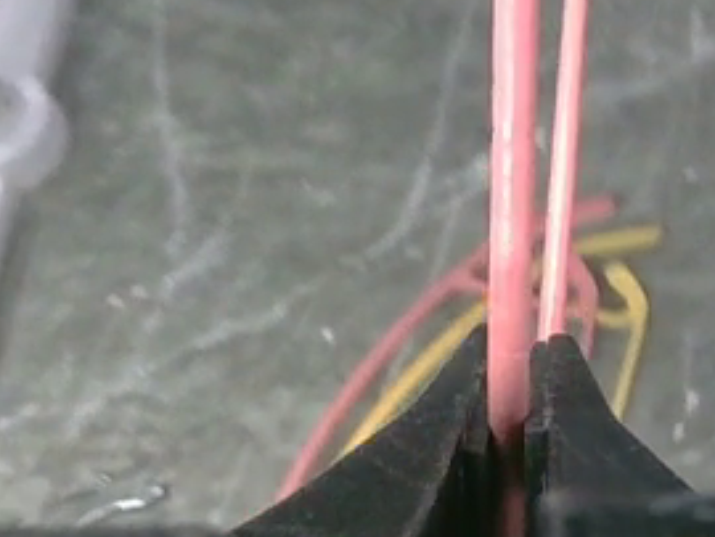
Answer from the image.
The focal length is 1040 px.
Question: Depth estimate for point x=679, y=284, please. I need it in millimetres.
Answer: Somewhere near 476 millimetres.

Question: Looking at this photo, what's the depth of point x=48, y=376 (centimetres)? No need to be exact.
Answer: I'd say 47 centimetres.

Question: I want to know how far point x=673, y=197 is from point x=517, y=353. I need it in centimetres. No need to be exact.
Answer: My estimate is 39 centimetres.

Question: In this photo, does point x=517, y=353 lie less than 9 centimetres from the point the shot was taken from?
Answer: No

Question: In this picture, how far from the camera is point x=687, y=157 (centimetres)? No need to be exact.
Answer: 50 centimetres, roughly.

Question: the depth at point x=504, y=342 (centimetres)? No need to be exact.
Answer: Depth: 13 centimetres.

